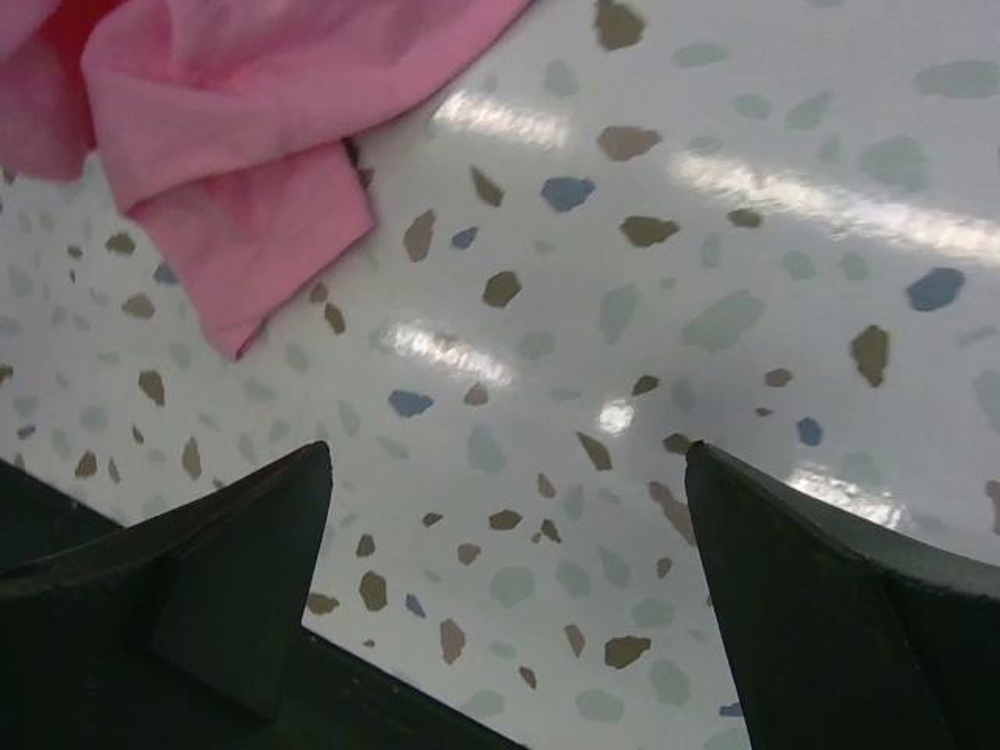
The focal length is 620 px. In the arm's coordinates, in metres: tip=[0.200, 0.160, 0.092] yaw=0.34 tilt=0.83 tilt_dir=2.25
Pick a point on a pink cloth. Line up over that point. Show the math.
Pink cloth: pixel (227, 102)
Spot straight below the gripper: (584, 410)
Error right in the image ≈ -0.108 m
Error up in the image ≈ 0.104 m
Image right, in the arm's axes = (cos(yaw), sin(yaw)) = (cos(0.34), sin(0.34)) = (0.943, 0.333)
Image up, in the arm's axes = (-sin(yaw), cos(yaw)) = (-0.333, 0.943)
Move = error right × image right + error up × image up = -0.108 × (0.943, 0.333) + 0.104 × (-0.333, 0.943) = (-0.136, 0.062) m
Target = tip + move = (0.200, 0.160) + (-0.136, 0.062) = (0.064, 0.222) m
Length of the move = √((-0.136)² + 0.062²) = 0.149 m
Lined up before moving (within 0.02 m)? 0.149 ≥ 0.02, so no
